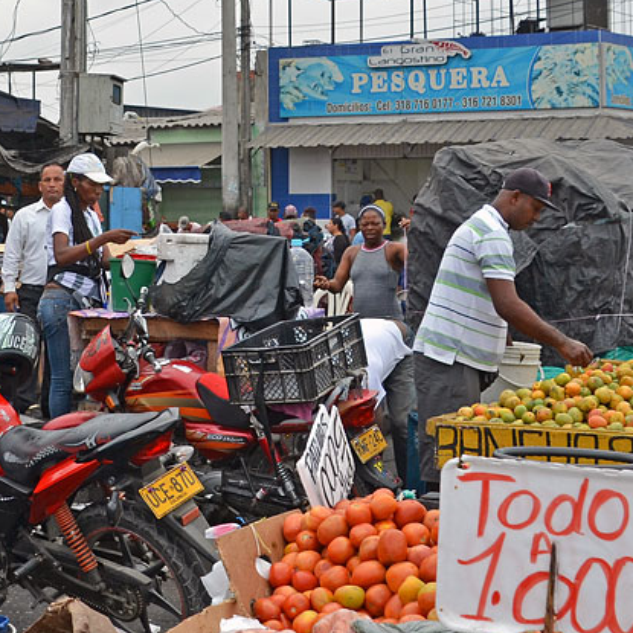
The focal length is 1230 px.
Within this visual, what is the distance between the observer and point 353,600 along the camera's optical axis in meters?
4.04

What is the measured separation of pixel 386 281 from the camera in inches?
391

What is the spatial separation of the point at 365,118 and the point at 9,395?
28.3m

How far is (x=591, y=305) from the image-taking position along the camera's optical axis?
38.4 ft

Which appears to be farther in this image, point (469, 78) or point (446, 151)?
point (469, 78)

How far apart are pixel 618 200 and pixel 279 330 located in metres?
6.18

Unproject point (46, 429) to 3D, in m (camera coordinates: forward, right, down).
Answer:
(5.59, -1.22, 0.51)

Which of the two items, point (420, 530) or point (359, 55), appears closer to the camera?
point (420, 530)

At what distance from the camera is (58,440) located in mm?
5378

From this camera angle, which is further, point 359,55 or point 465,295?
point 359,55

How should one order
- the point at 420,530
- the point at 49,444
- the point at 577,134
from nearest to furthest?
the point at 420,530 < the point at 49,444 < the point at 577,134

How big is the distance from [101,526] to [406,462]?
3.44 m

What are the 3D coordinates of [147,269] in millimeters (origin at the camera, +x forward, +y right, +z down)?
(12442, -1698, -472)

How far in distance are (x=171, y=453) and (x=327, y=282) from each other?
6069mm

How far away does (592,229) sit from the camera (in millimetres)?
11739

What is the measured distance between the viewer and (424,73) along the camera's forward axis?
3247 cm

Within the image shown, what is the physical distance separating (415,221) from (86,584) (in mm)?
7271

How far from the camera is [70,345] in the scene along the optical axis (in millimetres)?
9467

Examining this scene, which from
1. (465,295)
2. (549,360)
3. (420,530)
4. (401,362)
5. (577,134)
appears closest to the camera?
(420,530)

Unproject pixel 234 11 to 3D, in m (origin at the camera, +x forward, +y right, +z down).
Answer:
(26.25, -1.72, -6.39)

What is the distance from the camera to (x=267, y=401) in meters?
6.50

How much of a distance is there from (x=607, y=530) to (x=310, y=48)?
32.5 metres

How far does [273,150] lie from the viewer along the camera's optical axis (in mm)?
35555
